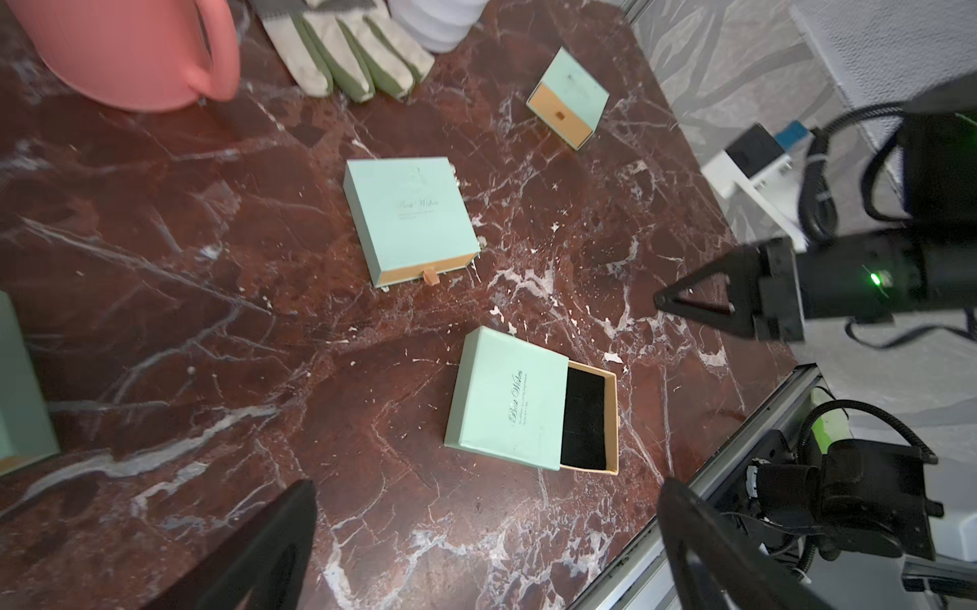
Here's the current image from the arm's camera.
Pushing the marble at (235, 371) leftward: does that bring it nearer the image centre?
no
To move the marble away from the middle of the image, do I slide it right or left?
left
